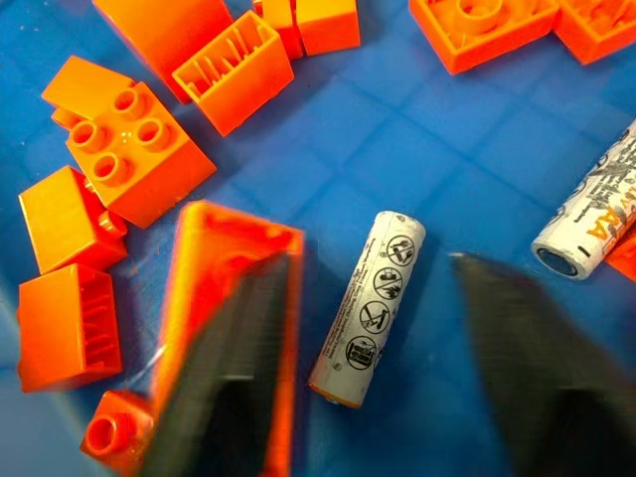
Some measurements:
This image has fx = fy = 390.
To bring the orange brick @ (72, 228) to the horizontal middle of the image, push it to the right.
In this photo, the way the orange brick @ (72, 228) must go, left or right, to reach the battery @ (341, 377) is right.
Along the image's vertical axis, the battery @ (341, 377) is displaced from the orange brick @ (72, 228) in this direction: down.
